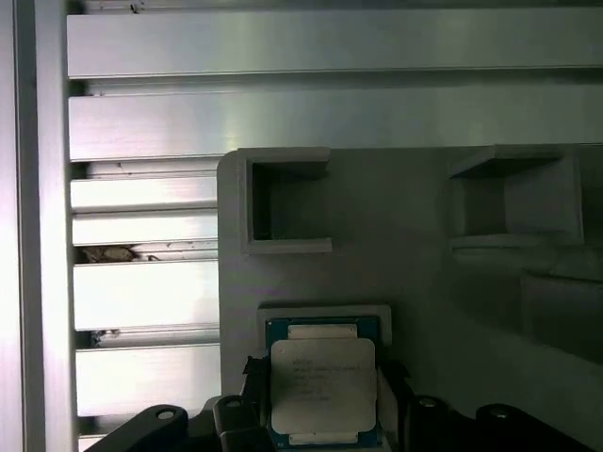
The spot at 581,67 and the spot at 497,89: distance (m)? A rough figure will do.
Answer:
0.05m
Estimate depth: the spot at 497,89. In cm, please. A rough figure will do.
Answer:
18cm
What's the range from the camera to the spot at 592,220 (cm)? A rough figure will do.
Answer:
18cm
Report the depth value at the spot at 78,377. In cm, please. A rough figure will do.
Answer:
17cm
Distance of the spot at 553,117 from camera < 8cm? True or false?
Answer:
false
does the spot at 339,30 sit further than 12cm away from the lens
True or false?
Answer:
true
